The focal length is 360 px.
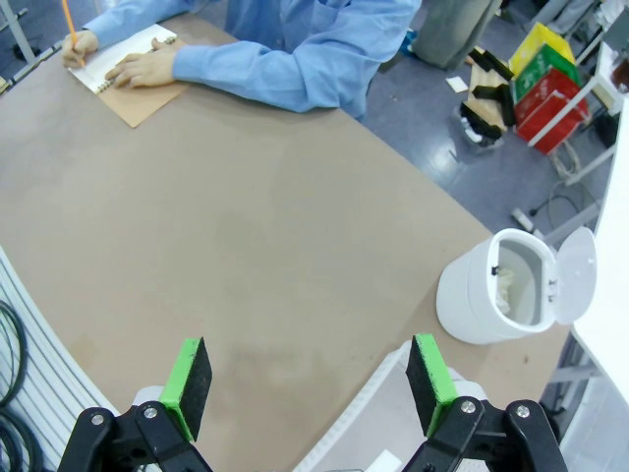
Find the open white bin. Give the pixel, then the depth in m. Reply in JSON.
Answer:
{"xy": [482, 296], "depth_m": 0.396}

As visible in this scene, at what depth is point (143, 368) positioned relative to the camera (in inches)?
16.56

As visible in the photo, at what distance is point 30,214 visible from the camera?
18.05 inches

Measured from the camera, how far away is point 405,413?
0.456 metres

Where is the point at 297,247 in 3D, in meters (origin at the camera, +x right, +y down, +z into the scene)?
(-0.026, 0.004, 0.512)

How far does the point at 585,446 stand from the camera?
42.51 inches

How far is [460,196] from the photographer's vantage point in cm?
167.6

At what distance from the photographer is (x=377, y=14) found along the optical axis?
50.3 centimetres

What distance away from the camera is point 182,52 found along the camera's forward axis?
54.5 centimetres

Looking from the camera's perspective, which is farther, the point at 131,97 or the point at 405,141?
the point at 405,141

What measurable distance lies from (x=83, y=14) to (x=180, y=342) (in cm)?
279.6

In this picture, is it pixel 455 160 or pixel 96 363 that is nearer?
pixel 96 363

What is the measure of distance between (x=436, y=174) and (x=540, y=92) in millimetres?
921

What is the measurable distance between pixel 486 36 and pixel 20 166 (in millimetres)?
3107

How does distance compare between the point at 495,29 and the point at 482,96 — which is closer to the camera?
the point at 482,96

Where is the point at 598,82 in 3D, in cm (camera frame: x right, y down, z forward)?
(145.7, -83.8, 128.2)

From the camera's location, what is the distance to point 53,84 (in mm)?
549

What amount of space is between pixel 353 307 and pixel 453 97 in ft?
6.240
